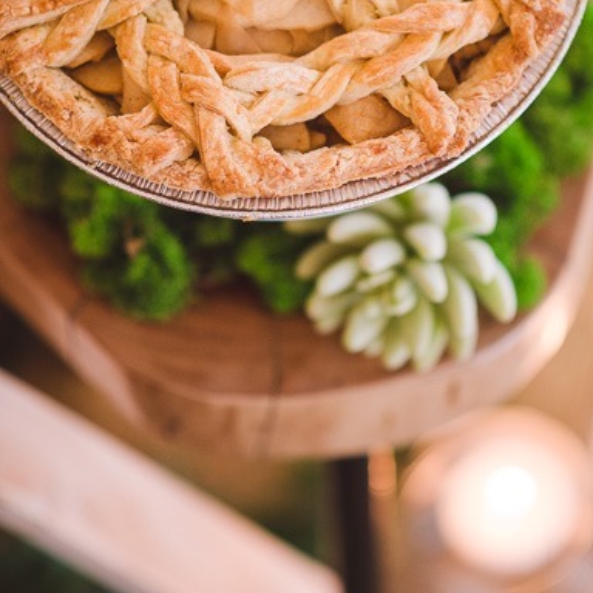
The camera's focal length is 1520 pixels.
Operator: What width must the gripper clear to close on the green succulent plant (cm)?
Robot: ~8.0cm
Operator: How far into the scene is the green succulent plant, counting from the camera (cm)?
Robot: ~59.8cm
